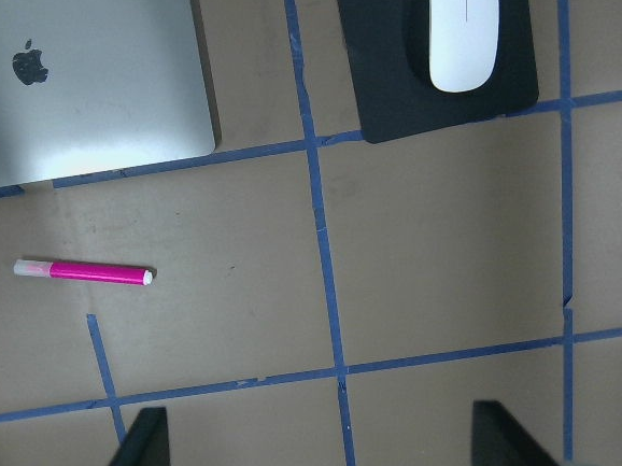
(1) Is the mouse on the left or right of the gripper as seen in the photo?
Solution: right
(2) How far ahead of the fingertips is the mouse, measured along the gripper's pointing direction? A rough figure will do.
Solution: 29 centimeters
